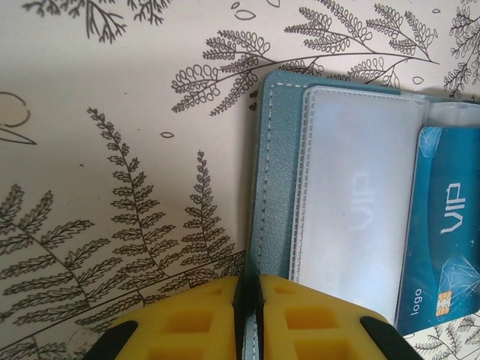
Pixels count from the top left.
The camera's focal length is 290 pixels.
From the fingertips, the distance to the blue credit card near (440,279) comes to 8.7 centimeters.
